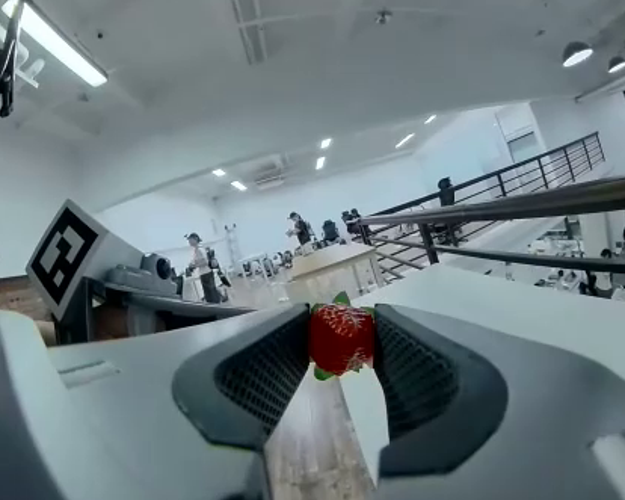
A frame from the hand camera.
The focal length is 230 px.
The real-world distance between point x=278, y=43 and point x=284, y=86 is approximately 0.64 m.
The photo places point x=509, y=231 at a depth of 2.70 m.
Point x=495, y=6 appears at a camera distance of 1.44 m.
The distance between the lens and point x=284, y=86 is 2.40 m.
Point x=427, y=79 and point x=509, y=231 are 2.67 m apart.
